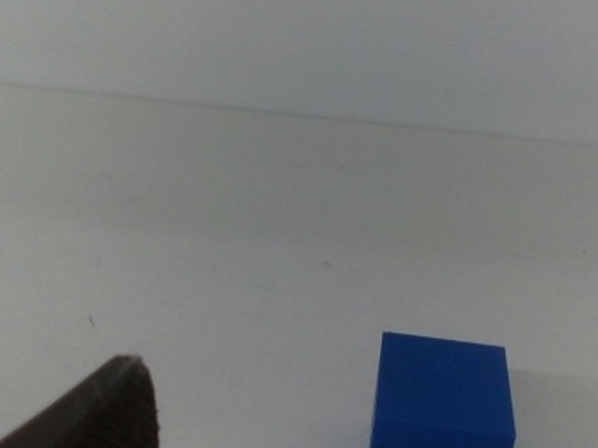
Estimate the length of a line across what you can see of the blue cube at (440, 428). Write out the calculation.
Actual size ≈ 4.7 cm
Edge pixels: (374, 421), (515, 437)
Apparent size = sqrt((515 - 374)^2 + (437 - 421)^2) = 142 px
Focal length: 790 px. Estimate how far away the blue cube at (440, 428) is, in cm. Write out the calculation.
Distance = focal length * actual size / apparent size = 790 * 4.7 / 142 = 26.1 cm
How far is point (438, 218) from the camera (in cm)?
51.0
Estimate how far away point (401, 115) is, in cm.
65.2
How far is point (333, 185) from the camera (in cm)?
54.1
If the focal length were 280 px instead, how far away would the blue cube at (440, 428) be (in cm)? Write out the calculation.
Distance = focal length * actual size / apparent size = 280 * 4.7 / 142 = 9.3 cm
